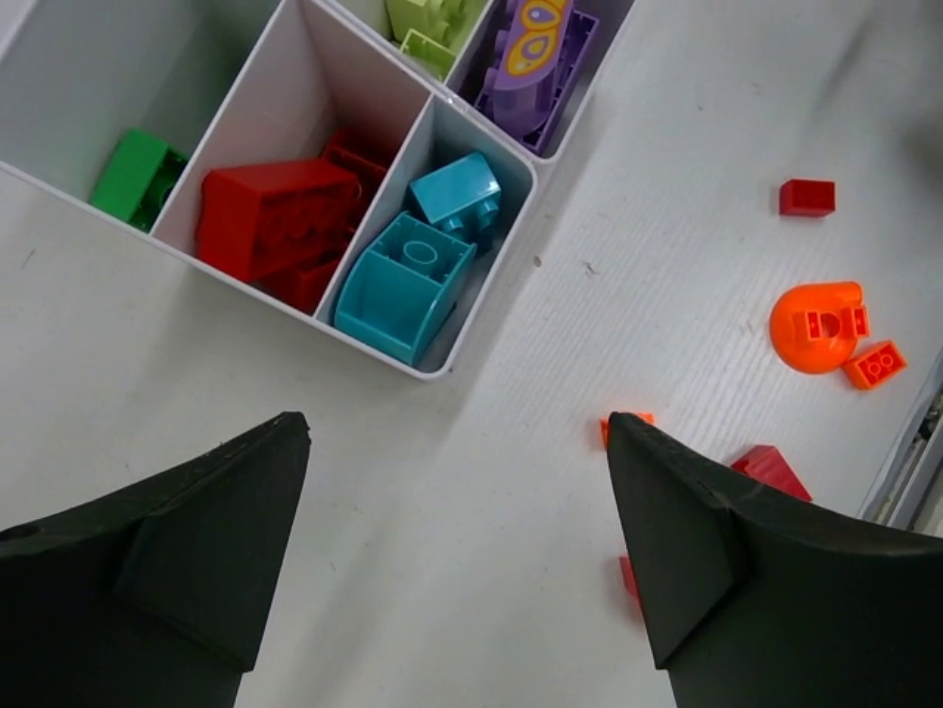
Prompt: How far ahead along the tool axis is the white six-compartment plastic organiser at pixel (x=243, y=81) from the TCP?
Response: Around 10.0 cm to go.

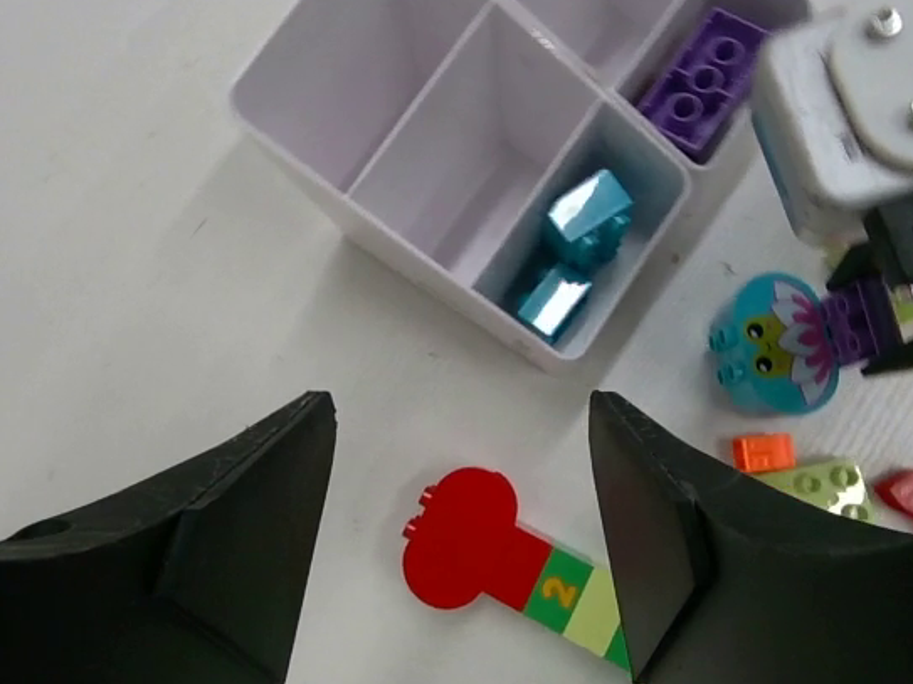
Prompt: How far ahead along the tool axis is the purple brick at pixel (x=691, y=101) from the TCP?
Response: Around 17.0 cm to go.

